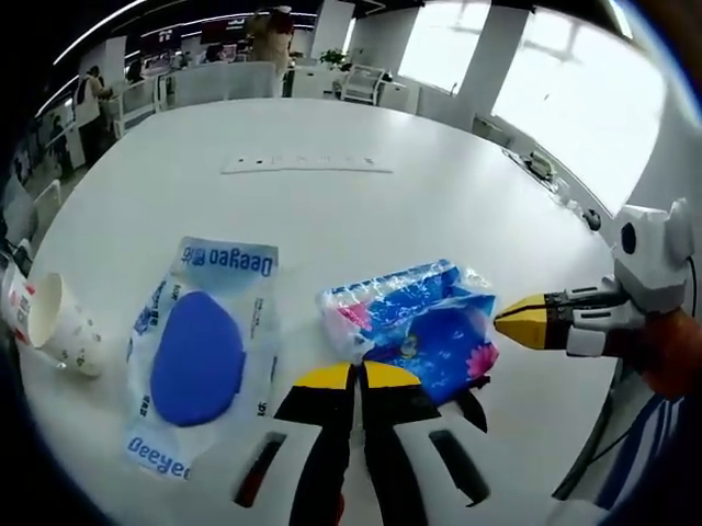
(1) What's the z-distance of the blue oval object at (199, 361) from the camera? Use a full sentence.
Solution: The distance from the camera to the blue oval object at (199, 361) is 125 mm.
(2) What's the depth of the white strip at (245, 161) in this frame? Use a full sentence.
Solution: The distance from the camera to the white strip at (245, 161) is 319 mm.
